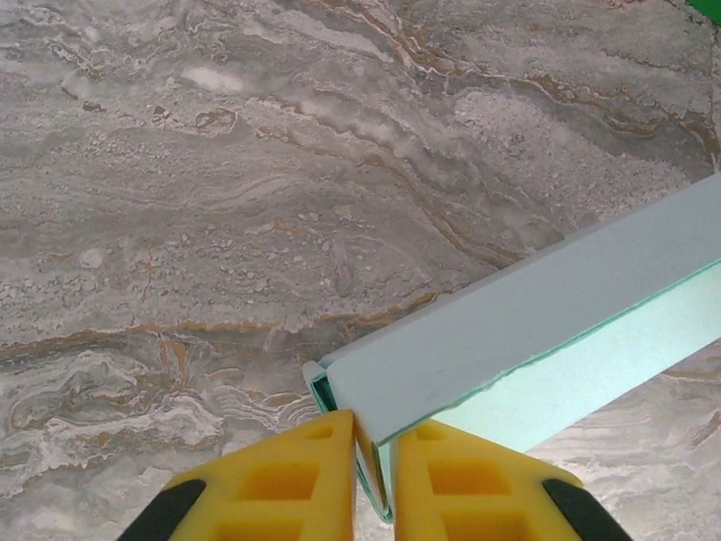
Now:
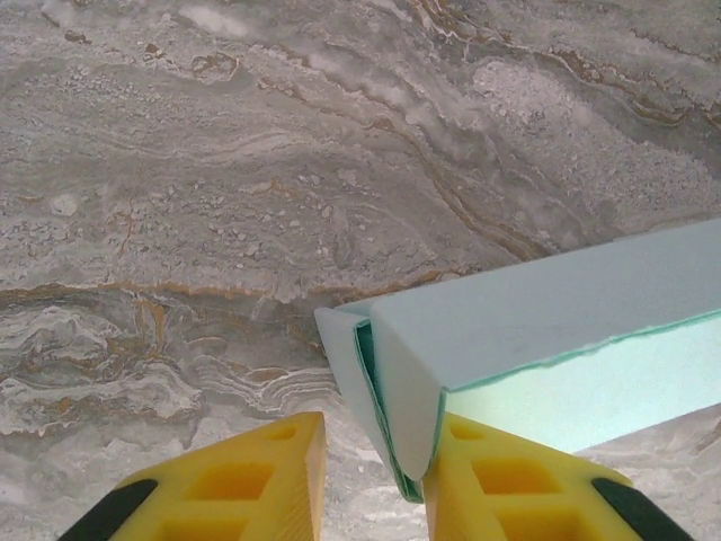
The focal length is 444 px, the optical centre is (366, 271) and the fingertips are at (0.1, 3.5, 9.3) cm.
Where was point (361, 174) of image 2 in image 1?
[355, 208]
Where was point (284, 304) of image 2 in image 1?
[293, 334]
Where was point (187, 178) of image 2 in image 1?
[198, 225]
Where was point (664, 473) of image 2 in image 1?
[662, 469]
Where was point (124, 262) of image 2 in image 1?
[147, 306]
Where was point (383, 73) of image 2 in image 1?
[370, 113]
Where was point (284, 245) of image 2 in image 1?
[289, 279]
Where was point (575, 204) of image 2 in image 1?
[558, 219]
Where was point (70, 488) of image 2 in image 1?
[112, 514]
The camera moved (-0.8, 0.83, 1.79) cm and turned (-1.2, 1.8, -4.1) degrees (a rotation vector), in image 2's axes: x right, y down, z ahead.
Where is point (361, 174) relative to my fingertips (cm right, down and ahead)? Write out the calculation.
Same point in image 1: (355, 208)
Lens distortion: small
With the camera's turn undone = (355, 208) rotated by (1.2, -1.8, 4.1) degrees = (346, 197)
Parallax in y = 197 - 174 = 23 px
Pixels from centre = 197 - 271 = -74 px
Depth = (focal length · move down - pixels from centre · move ahead) / parallax = (444 · 0.83 - (-74) · 1.79) / 23 = (368.52 - (-132.46)) / 23 = 500.98 / 23 = 21.8 cm
Right of the camera = (x - centre x) · depth / focal length = (361 - 366) · 21.8 / 444 = -0.2 cm
Down from the camera = (y - centre y) · depth / focal length = (174 - 271) · 21.8 / 444 = -4.8 cm
Offset = (right, down, depth) - fingertips = (-0.2, -4.8, 21.8) - (0.1, 3.5, 9.3) = (-0.3, -8.3, 12.5) cm
Would the fingertips close on that exact spot? no
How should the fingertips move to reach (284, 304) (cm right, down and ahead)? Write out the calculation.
Same point in image 1: (293, 334)
Lens distortion: small
With the camera's turn undone = (293, 334) rotated by (1.2, -1.8, 4.1) degrees = (275, 319)
Parallax in y = 319 - 304 = 15 px
Pixels from centre = 319 - 271 = 48 px
Depth = (focal length · move down - pixels from centre · move ahead) / parallax = (444 · 0.83 - 48 · 1.79) / 15 = (368.52 - 85.92) / 15 = 282.6 / 15 = 18.8 cm
Right of the camera = (x - centre x) · depth / focal length = (284 - 366) · 18.8 / 444 = -3.5 cm
Down from the camera = (y - centre y) · depth / focal length = (304 - 271) · 18.8 / 444 = 1.4 cm
Offset = (right, down, depth) - fingertips = (-3.5, 1.4, 18.8) - (0.1, 3.5, 9.3) = (-3.6, -2.1, 9.5) cm
Would the fingertips close on that exact spot? no
